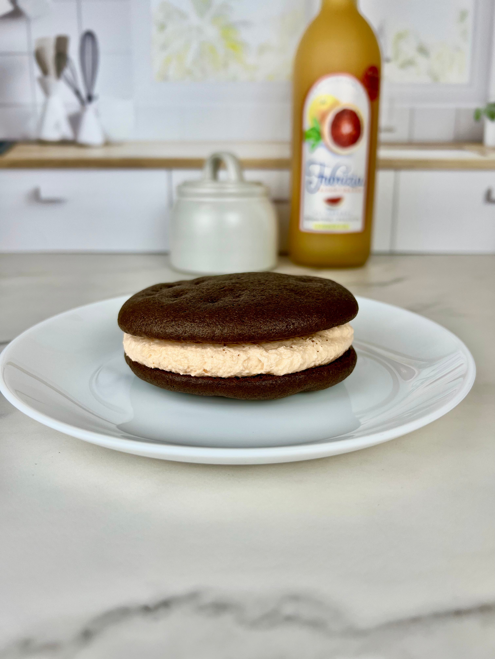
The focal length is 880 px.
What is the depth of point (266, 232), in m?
0.828
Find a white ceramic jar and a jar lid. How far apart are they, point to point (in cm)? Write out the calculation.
White ceramic jar: pixel (223, 223), depth ≈ 80.4 cm
Jar lid: pixel (222, 186), depth ≈ 80.8 cm
Difference across the image ≈ 3.4 cm
Depth difference = 80.8 - 80.4 = 0.4 cm
Total distance = √(difference across the image² + depth difference²) = √(3.4² + 0.4²) = 3.4 cm
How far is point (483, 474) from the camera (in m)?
0.500
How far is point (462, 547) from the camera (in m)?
0.458
